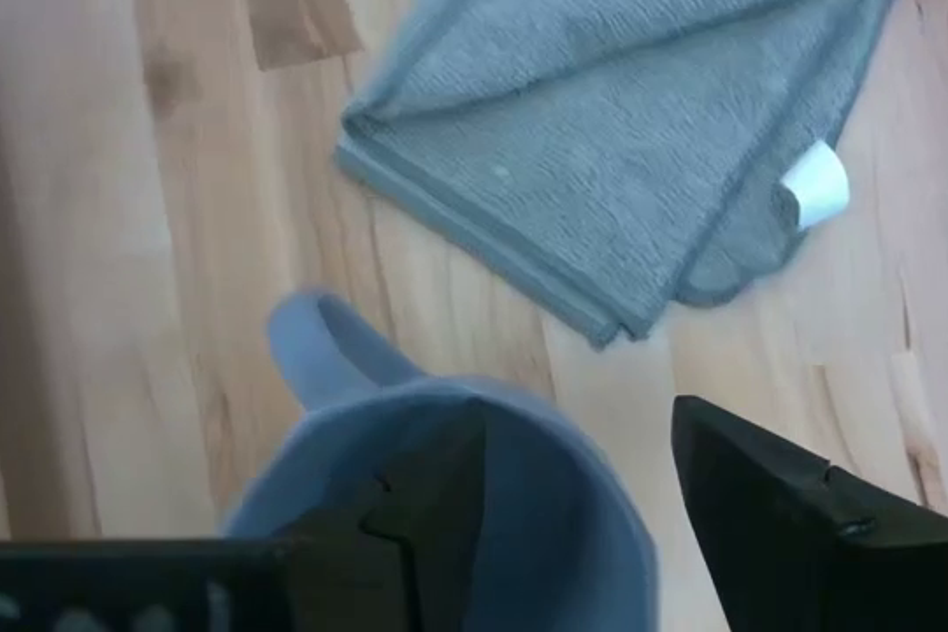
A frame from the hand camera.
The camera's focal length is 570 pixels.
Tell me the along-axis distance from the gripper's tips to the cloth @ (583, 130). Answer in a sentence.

The cloth @ (583, 130) lies ahead of the gripper tips, along the gripper axis, by 0.114 m.

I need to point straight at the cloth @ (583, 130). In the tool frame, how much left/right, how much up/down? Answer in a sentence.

The in-plane displacement from the gripper axis to the cloth @ (583, 130) amounts to 0.010 m right and 0.047 m up.

